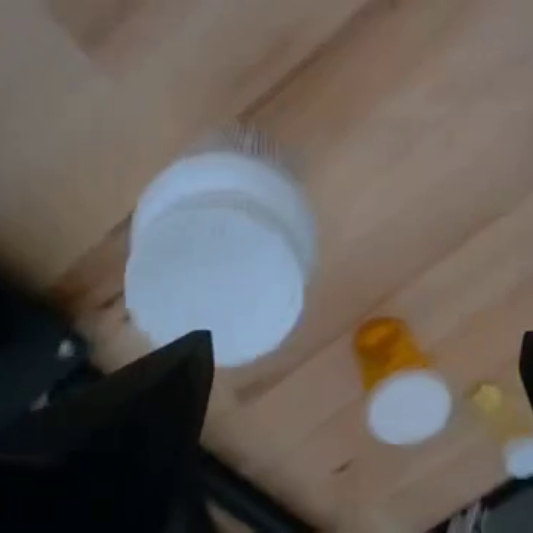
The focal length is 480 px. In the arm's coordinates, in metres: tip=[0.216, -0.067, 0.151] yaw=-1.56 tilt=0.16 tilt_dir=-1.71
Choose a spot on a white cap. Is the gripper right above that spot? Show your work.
White cap: at (410, 399)
Where the gripper would land: (300, 196)
Error right in the image ~ 0.048 m
Error up in the image ~ -0.093 m
Image right, in the arm's axes = (cos(yaw), sin(yaw)) = (cos(-1.56), sin(-1.56)) = (0.011, -1.000)
Image up, in the arm's axes = (-sin(yaw), cos(yaw)) = (1.000, 0.011)
Move = error right * image right + error up * image up = 0.048 * (0.011, -1.000) + (-0.093) * (1.000, 0.011) = (-0.092, -0.049) m
Target = tip + move = (0.216, -0.067) + (-0.092, -0.049) = (0.124, -0.116) m
Length of the move = sqrt((-0.092)**2 + (-0.049)**2) = 0.104 m
Lined up (within 0.02 m)? 0.104 >= 0.02, so no
